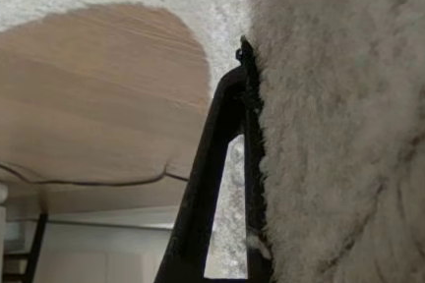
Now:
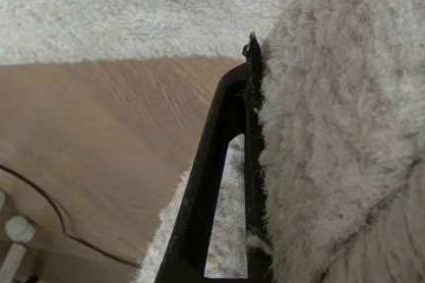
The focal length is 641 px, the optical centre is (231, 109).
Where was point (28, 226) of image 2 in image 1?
out of view
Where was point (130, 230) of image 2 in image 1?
[84, 164]
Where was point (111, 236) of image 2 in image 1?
[73, 172]
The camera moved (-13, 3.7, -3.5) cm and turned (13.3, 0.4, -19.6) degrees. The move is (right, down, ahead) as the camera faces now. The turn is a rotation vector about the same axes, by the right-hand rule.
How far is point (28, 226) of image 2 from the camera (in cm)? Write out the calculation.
Match in image 1: out of view, so can't triangulate
Estimated depth ≈ 112.2 cm
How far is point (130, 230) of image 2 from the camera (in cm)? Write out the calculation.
Match in image 1: (84, 164)
Lens distortion: small
Corrected for the turn = (84, 164) rotated by (-13.3, -0.4, 19.6) degrees = (37, 260)
Parallax in x = 37 - 130 = -93 px
Pixels from centre = 37 - 231 = -194 px
Depth = (focal length · move right - pixels from centre · move ahead) / parallax = (641 · (-13) - (-194) · (-3.5)) / (-93) = (-8333 - 679) / (-93) = -9012 / (-93) = 96.9 cm
